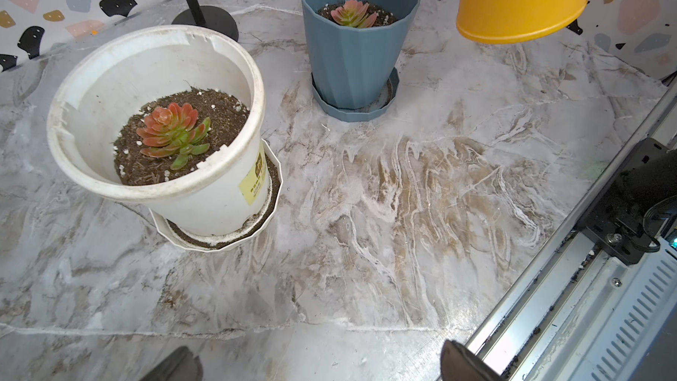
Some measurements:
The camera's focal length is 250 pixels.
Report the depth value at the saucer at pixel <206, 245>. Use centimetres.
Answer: Roughly 29.8 cm.
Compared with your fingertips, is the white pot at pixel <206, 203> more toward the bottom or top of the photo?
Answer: Top.
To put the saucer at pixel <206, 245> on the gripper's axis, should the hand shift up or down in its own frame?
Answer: Down.
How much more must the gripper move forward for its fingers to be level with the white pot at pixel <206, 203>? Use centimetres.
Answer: Roughly 14.2 cm.
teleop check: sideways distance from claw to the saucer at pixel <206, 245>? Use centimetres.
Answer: 13.5 cm left.
